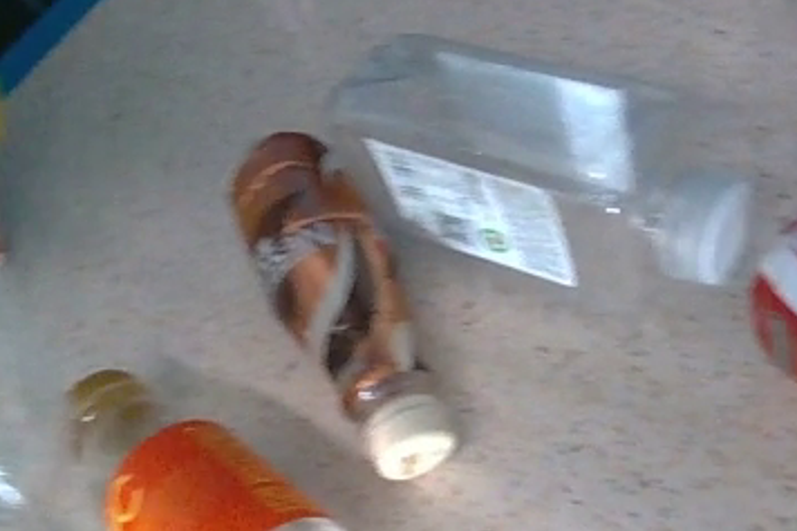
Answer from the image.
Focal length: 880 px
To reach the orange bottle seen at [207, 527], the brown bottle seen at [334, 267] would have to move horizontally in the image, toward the left.
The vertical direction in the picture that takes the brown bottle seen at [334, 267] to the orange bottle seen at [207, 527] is down.
